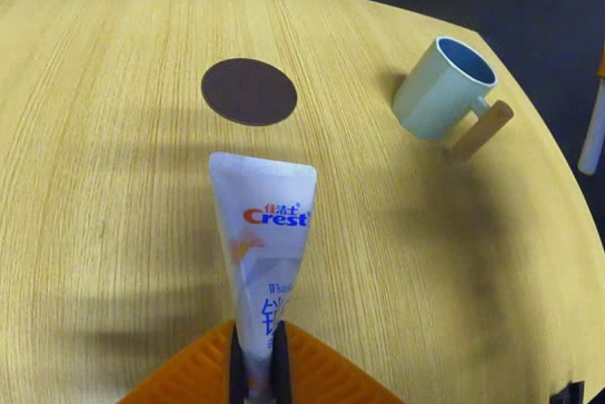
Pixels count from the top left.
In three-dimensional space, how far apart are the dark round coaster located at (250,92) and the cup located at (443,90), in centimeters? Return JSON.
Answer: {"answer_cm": 21.8}
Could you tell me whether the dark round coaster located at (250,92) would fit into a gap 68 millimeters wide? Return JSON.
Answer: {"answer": false}
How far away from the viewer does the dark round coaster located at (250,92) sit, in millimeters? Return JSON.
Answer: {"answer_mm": 393}
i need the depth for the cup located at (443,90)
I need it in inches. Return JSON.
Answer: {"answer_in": 13.6}
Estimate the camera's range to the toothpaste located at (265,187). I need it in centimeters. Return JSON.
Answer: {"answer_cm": 14.1}
